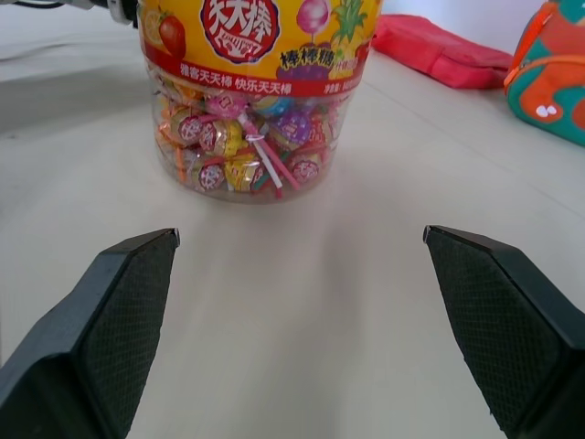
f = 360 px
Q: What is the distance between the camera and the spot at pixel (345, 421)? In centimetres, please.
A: That's 12.3 centimetres.
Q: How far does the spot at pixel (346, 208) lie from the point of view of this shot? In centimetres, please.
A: Approximately 22.7 centimetres.
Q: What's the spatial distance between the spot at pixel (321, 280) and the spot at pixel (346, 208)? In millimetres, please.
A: Close to 67 millimetres.
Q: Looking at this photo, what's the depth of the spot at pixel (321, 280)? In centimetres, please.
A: About 17.4 centimetres from the camera.
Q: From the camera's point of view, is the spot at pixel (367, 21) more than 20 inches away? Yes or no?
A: No.
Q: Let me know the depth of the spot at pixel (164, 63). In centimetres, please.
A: 16.8 centimetres from the camera.
